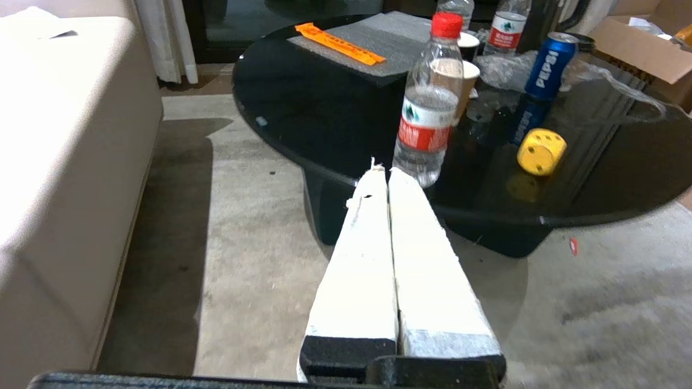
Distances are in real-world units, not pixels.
the spot at column 184, row 291–the spot at column 679, row 134 distance: 1.058 metres.
distance camera to the spot at column 259, row 341: 0.766 metres.
estimated depth of the spot at column 232, row 206: 1.072 metres.
